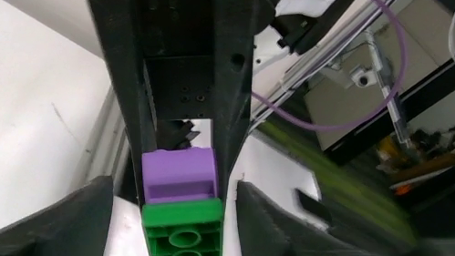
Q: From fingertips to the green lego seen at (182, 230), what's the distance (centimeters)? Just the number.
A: 2.2
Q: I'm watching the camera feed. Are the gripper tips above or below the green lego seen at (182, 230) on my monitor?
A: above
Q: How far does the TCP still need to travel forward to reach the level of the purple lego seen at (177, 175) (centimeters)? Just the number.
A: 0.9
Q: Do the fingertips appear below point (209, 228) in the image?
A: no
